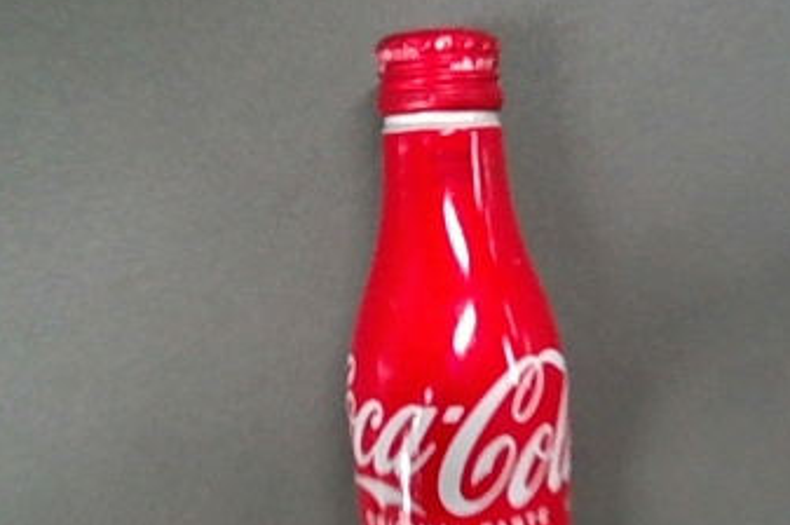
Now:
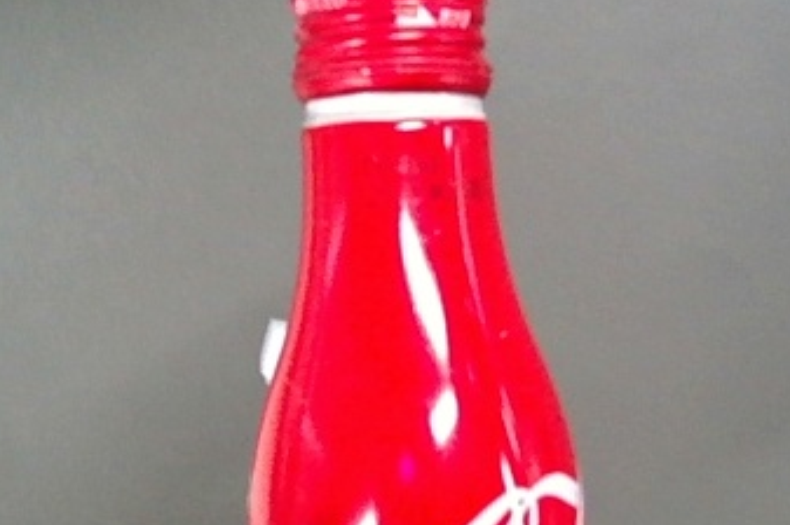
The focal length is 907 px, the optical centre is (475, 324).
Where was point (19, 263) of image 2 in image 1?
[57, 495]
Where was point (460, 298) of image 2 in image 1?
moved
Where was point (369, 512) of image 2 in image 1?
moved
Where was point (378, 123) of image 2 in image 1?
moved
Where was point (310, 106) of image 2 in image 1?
moved
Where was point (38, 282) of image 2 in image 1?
[92, 521]
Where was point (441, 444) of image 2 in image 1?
moved
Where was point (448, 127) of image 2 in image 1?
moved
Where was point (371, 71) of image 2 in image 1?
moved
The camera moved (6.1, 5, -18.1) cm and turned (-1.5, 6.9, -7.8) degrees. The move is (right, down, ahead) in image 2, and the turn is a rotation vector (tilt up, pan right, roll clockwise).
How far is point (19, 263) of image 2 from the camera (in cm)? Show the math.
Match in image 1: (57, 495)
Lens distortion: small
Without the rotation = (57, 495) rotated by (1.5, -6.9, 7.8) degrees = (-101, 412)
Disparity in y = 412 − 263 = 149 px
Pixels from centre = 412 − 324 = 88 px
Depth = (focal length × move down − pixels from centre × move ahead) ÷ disparity = (907 × 5 − 88 × (-18.1)) ÷ 149 = (4535 − (-1592.8)) ÷ 149 = 6127.8 ÷ 149 = 41.1 cm
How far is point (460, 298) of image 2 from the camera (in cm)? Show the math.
Match in image 1: it moved, so can't triangulate
Estimated depth ≈ 12.1 cm
